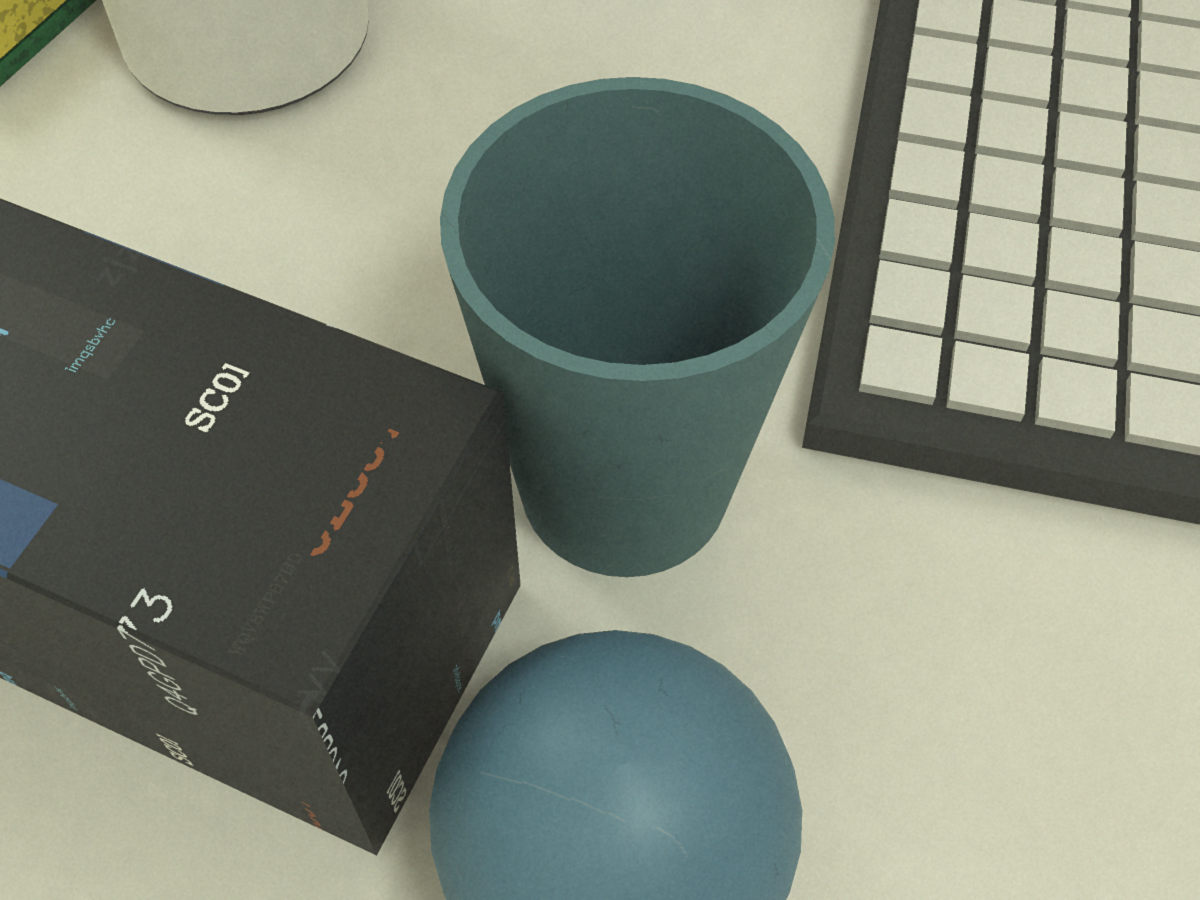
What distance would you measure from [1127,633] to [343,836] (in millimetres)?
164

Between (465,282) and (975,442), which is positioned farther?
(975,442)

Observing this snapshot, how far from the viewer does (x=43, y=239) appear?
247 mm

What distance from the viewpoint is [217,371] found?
232 mm

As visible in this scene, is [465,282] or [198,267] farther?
[198,267]

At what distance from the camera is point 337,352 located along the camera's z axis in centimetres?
23.5

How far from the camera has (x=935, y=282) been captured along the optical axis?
31.6cm

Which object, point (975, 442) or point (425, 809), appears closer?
point (425, 809)

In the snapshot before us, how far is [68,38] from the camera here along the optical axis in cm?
37.9

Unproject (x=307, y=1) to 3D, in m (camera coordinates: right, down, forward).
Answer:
(-0.071, -0.109, 0.341)

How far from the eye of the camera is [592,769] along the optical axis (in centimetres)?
21.0

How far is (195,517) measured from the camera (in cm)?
21.8

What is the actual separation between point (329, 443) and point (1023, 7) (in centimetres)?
23.7

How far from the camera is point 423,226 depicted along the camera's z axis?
1.134ft

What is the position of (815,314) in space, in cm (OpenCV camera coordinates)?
(5.1, -3.2, 33.3)

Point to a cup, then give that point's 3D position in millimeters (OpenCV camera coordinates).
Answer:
(637, 278), at (8, -35, 285)

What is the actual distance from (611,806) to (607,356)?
0.396ft

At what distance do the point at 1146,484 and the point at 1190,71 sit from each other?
123mm
